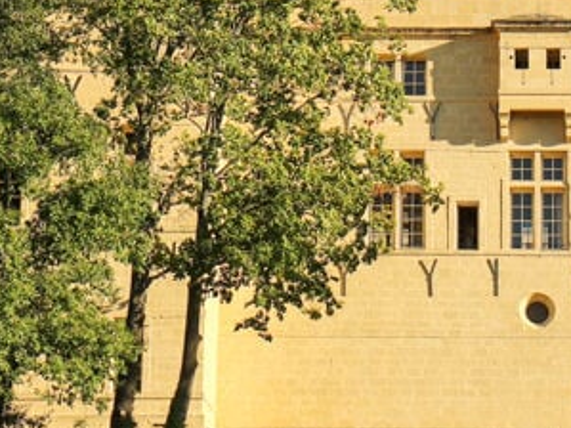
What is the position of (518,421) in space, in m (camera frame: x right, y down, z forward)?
(4.11, 3.67, 34.94)

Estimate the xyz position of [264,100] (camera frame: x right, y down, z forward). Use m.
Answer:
(-0.28, -1.54, 27.15)

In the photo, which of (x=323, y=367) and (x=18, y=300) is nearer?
(x=18, y=300)

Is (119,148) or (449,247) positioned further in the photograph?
(449,247)

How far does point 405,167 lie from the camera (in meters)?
27.2

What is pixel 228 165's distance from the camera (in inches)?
1066

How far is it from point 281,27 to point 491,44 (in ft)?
32.4

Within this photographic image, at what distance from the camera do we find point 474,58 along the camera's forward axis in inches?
1427

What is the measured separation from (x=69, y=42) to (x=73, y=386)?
5.40m

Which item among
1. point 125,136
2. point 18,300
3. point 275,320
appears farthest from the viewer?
point 275,320

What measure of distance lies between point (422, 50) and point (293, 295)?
442 inches

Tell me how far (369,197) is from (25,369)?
5.29m

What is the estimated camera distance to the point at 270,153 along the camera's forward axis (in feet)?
87.7

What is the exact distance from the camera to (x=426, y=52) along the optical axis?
36.5 metres

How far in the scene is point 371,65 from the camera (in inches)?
1179

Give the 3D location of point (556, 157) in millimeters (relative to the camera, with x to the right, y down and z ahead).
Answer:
(4919, -1031, 35933)

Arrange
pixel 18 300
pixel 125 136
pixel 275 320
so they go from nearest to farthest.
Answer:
pixel 18 300 → pixel 125 136 → pixel 275 320

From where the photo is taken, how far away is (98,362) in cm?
2480

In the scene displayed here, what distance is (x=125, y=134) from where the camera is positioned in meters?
28.5

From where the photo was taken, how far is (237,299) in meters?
35.9

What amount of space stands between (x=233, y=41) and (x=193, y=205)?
2.34 meters

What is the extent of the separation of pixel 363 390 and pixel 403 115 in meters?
5.04

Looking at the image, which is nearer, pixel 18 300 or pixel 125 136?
pixel 18 300
